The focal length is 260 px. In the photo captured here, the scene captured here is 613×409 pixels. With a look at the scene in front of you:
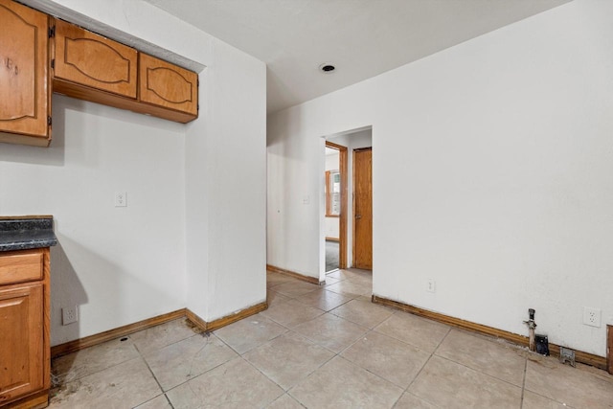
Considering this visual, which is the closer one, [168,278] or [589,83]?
[589,83]

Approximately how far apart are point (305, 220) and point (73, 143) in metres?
2.59

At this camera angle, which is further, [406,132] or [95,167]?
[406,132]

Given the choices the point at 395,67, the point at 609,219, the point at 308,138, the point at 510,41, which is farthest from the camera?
the point at 308,138

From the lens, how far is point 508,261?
212cm

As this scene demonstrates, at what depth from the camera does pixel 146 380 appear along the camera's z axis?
163cm

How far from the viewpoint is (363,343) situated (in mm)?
2076

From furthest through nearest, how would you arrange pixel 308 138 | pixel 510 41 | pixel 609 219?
pixel 308 138 → pixel 510 41 → pixel 609 219

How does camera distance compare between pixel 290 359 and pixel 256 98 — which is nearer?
pixel 290 359

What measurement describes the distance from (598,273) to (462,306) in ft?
3.07

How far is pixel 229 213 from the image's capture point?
7.80ft

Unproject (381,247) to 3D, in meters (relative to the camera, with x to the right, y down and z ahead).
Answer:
(0.83, 0.48, 2.87)

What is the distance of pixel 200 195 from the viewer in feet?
7.58

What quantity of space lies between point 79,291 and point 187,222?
0.93m

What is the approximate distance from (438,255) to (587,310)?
1007 millimetres

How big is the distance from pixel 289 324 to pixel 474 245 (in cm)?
180

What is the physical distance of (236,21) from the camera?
2059 mm

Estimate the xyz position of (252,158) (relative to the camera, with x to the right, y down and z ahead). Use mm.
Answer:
(-532, -452, 2549)

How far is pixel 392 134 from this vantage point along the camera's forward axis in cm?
279

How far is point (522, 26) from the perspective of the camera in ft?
6.71

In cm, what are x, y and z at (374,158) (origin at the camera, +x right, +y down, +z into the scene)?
(76, -52, 292)

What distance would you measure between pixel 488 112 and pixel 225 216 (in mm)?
2458

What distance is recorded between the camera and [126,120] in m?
2.19
